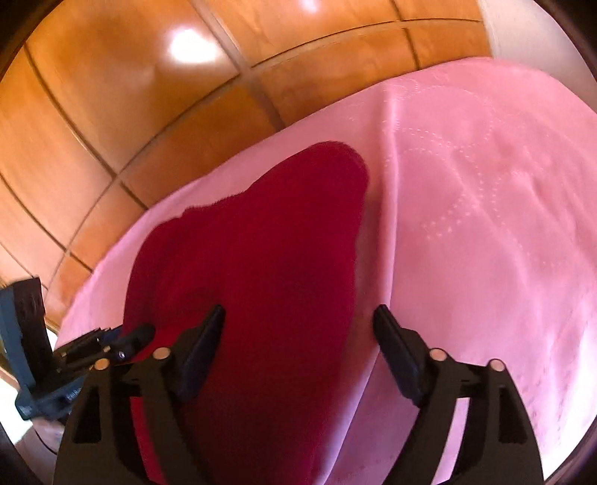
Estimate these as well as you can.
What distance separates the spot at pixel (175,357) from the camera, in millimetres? 71 millimeters
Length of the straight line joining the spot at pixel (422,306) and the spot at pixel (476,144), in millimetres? 180 millimeters
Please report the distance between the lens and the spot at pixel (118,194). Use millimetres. 428 millimeters
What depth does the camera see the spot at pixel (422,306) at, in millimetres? 115 millimeters
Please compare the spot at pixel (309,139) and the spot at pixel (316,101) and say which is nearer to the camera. the spot at pixel (309,139)
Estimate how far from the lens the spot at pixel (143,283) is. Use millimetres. 183 millimeters
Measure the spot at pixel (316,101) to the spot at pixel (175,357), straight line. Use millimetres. 471 millimeters
